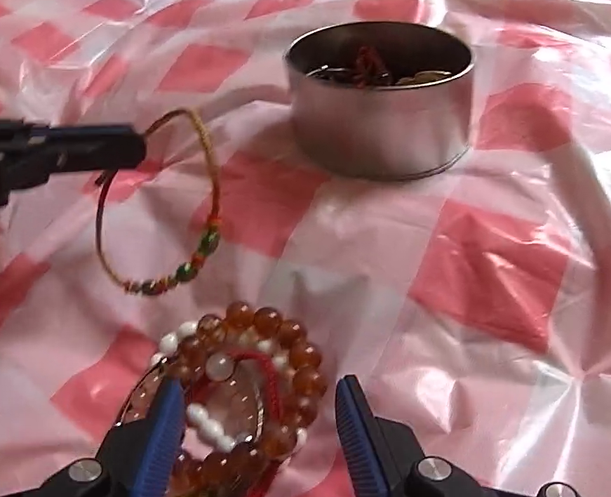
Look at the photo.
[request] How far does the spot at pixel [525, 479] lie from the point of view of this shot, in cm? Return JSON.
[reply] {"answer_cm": 10.3}
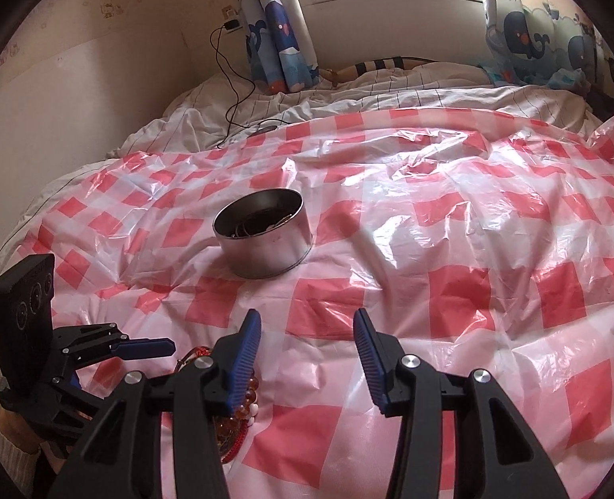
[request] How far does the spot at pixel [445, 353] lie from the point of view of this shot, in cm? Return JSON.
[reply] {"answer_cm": 12.9}
